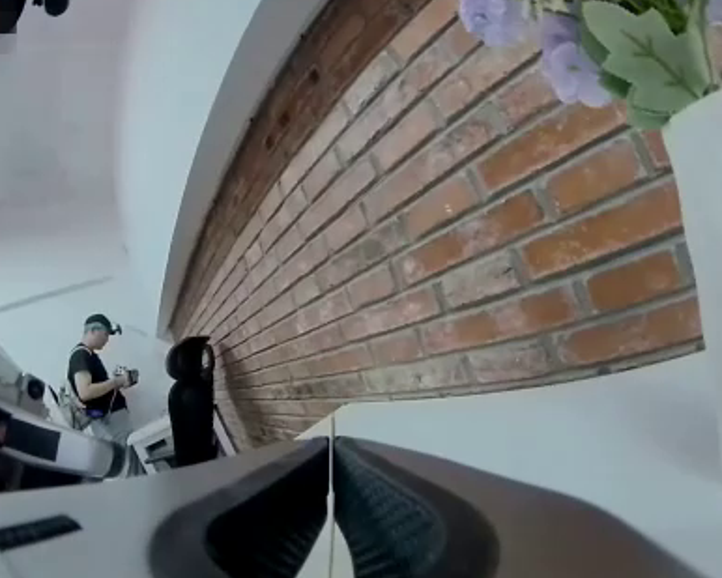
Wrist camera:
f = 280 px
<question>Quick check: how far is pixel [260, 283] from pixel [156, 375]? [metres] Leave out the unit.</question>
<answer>2.264</answer>
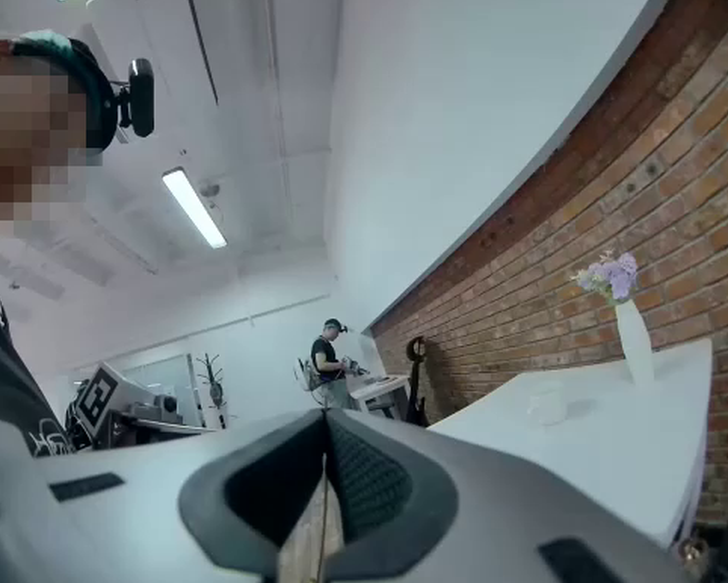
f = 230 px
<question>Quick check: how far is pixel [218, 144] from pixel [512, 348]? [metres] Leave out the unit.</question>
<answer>2.750</answer>
